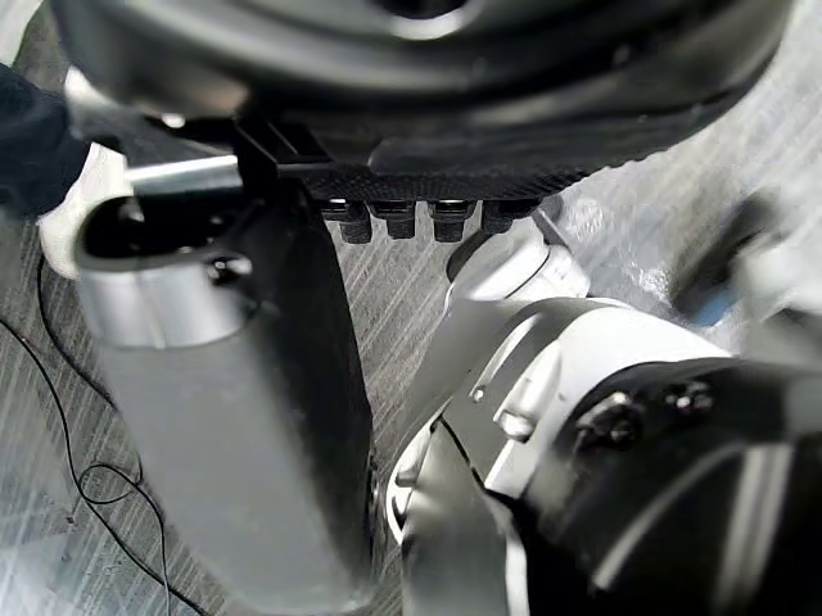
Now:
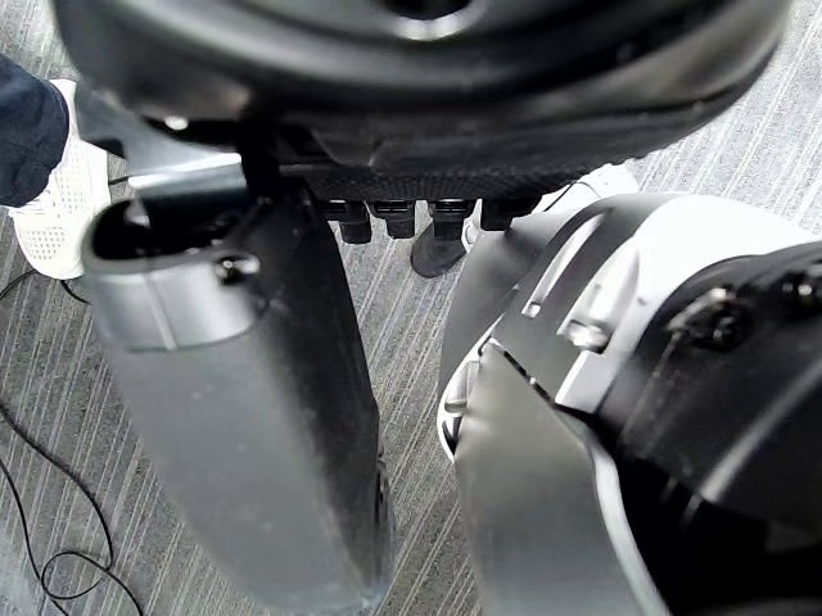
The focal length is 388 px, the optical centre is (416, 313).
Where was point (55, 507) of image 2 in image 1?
[95, 426]
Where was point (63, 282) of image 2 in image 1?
hidden
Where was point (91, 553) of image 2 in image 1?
[123, 469]
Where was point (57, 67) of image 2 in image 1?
hidden
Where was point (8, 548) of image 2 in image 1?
[51, 453]
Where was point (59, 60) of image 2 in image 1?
hidden
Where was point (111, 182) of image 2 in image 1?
hidden
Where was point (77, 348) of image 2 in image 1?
hidden
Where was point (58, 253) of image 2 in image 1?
hidden
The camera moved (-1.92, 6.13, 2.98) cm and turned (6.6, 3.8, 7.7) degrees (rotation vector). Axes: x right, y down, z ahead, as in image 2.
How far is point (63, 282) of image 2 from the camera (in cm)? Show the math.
In image 1: hidden, so can't triangulate
Depth ≈ 62.5 cm
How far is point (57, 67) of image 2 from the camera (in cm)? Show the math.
In image 1: hidden, so can't triangulate
Depth ≈ 55.8 cm
